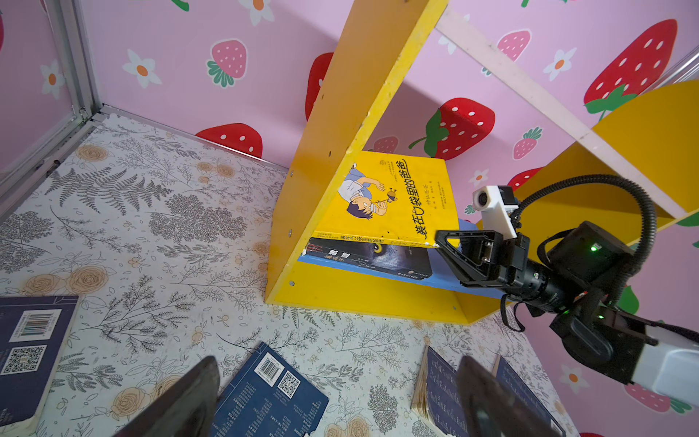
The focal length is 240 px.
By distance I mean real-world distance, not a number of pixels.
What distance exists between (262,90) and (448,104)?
0.45 metres

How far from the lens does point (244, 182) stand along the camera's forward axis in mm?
553

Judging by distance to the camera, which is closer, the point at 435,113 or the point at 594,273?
the point at 594,273

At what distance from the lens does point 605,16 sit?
501mm

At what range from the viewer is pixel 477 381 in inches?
3.16

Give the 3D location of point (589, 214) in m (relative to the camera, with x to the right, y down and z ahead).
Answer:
(0.453, -0.025, 0.442)

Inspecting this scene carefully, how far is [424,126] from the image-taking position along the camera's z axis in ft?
2.11

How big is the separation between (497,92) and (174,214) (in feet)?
2.48

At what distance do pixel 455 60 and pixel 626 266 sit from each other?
0.47 metres

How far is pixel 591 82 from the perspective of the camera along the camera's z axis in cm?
59.5

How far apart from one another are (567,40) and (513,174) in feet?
1.13

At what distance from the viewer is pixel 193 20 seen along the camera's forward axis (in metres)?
0.45

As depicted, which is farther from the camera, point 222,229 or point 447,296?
point 447,296

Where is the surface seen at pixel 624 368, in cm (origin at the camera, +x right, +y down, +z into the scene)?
(32.8, 14.8, 27.9)

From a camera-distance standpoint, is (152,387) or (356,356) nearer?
(152,387)

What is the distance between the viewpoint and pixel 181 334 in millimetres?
337

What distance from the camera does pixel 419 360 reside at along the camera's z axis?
488mm

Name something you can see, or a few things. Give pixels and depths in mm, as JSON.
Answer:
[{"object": "yellow book", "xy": [393, 197], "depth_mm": 358}, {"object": "flat dark wolf-eye book", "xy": [378, 253], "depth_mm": 355}]
